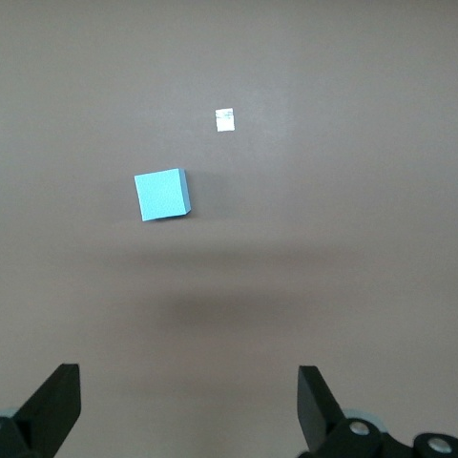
Regarding the picture, is the small white tag down or up from the blue block at (163, 193)?
=> up
Moving forward 8 in, would the gripper's fingertips go farther than the small white tag?
=> no
If the gripper stays put, does the blue block at (163, 193) need to shift left to align with it?
=> no
Should the robot shift its gripper right or left to make more space between the gripper and the small white tag?
=> left
